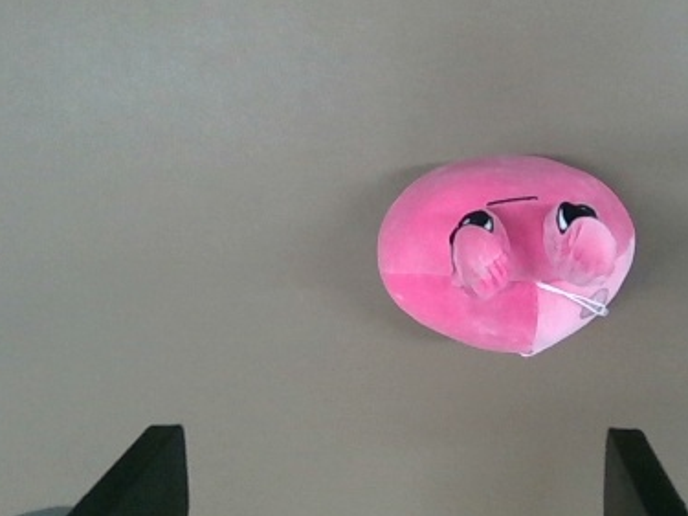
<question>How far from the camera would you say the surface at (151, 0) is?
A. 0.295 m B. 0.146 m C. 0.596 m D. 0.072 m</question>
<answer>C</answer>
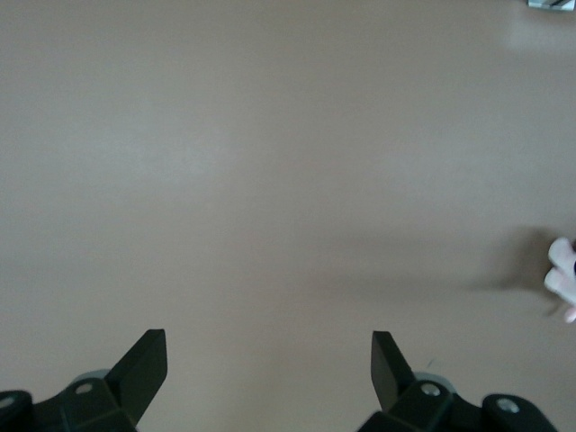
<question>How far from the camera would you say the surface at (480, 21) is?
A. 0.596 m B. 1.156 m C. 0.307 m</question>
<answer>A</answer>
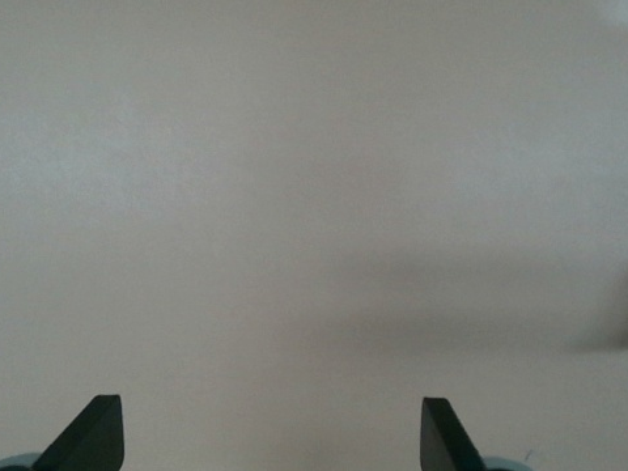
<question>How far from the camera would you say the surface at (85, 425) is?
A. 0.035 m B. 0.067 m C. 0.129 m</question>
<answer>C</answer>
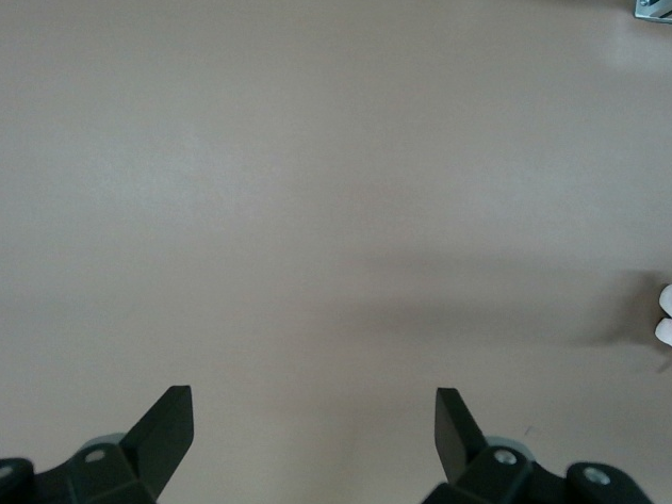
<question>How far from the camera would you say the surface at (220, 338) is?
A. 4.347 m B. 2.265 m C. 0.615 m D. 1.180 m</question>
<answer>C</answer>
